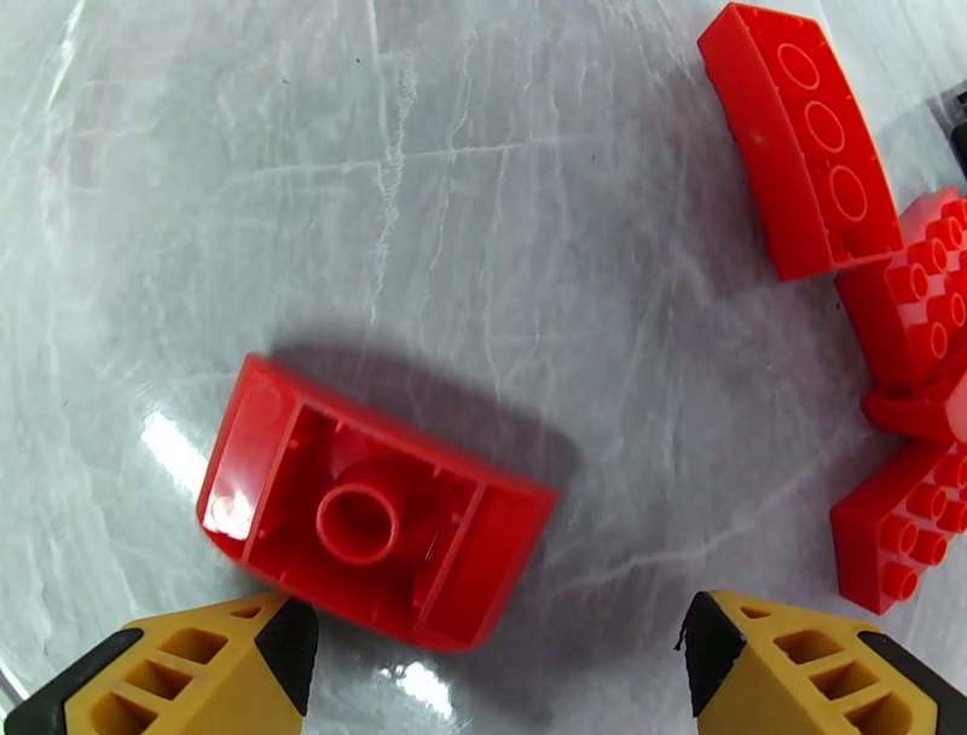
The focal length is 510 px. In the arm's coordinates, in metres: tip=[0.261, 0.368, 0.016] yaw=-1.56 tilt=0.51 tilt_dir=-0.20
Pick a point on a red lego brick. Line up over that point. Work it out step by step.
Red lego brick: pixel (370, 519)
Going straight down, the gripper lands at: (501, 607)
Offset right in the image ≈ -0.023 m
Offset up in the image ≈ 0.025 m
Image right, in the arm's axes = (cos(yaw), sin(yaw)) = (cos(-1.56), sin(-1.56)) = (0.011, -1.000)
Image up, in the arm's axes = (-sin(yaw), cos(yaw)) = (1.000, 0.011)
Move = offset right × image right + offset up × image up = -0.023 × (0.011, -1.000) + 0.025 × (1.000, 0.011) = (0.025, 0.023) m
Target = tip + move = (0.261, 0.368) + (0.025, 0.023) = (0.286, 0.391) m
Distance to move = √(0.025² + 0.023²) = 0.034 m
Lined up before moving (within 0.02 m)? 0.034 ≥ 0.02, so no
